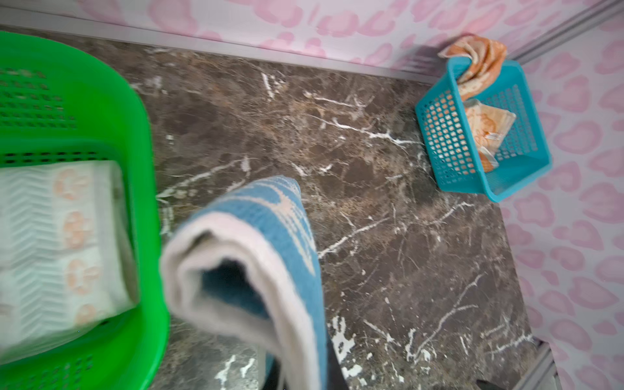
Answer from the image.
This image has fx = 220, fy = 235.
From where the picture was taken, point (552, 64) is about 21.1 inches away.
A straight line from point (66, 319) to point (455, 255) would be 24.4 inches long.
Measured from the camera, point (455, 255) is 19.1 inches away.
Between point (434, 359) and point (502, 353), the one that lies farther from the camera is point (502, 353).
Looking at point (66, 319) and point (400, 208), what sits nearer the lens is point (66, 319).
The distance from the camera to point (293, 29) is 13.9 inches.
